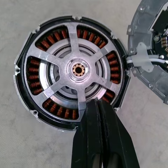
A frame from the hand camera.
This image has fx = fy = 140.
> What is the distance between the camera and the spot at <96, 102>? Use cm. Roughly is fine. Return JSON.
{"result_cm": 9}
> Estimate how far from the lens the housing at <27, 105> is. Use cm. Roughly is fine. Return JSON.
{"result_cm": 10}
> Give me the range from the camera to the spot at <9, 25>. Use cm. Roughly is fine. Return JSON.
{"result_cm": 16}
